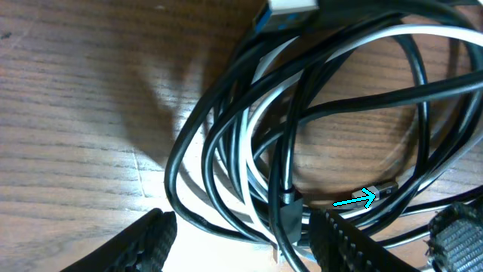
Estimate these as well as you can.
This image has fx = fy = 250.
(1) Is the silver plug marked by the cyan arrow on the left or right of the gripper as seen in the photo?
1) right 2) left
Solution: 1
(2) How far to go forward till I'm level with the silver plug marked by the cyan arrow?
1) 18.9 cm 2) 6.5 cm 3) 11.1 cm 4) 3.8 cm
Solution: 4
